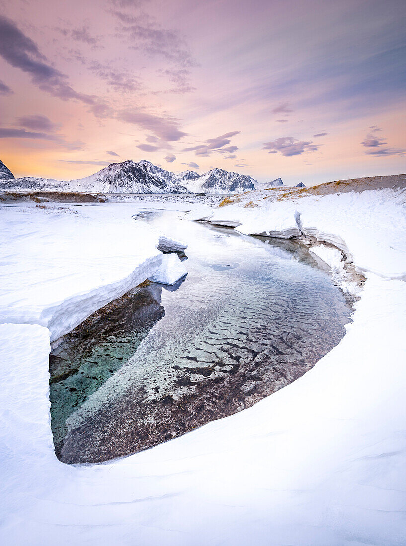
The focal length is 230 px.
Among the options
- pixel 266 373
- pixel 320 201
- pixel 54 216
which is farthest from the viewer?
pixel 320 201

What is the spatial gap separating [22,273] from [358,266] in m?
10.4

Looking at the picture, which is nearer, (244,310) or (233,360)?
(233,360)

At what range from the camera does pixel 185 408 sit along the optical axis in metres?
3.67

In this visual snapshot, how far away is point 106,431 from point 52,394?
134 centimetres

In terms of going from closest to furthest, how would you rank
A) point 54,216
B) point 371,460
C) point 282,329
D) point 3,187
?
point 371,460, point 282,329, point 54,216, point 3,187

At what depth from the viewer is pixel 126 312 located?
666cm

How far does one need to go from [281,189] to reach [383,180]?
603 inches

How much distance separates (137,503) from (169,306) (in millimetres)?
5521

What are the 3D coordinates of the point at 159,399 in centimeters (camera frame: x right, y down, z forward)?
(-73, 214, 384)

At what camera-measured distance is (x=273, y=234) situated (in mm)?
20047

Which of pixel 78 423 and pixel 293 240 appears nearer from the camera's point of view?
pixel 78 423

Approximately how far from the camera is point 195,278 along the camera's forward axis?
9.45 m

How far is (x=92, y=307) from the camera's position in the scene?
540 centimetres

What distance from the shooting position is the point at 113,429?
3350 millimetres

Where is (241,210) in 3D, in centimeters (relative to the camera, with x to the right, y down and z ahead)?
(501, -812, 2927)

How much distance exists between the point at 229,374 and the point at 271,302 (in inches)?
140

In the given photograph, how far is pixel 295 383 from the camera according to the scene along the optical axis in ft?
11.3

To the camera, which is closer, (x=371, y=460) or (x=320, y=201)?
(x=371, y=460)

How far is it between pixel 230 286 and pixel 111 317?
4308 millimetres

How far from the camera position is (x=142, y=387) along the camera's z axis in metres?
4.08

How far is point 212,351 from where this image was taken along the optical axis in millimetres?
5023

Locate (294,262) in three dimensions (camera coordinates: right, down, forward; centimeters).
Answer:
(489, -54, 1212)
